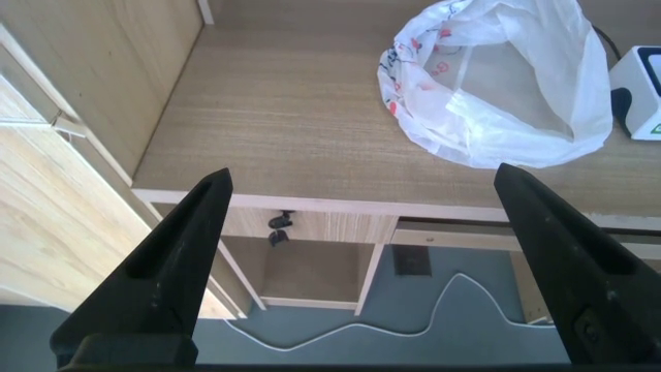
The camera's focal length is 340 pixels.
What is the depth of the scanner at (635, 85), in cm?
44.4
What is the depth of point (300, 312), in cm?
100.6
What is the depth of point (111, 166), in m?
0.36
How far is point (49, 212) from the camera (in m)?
0.42
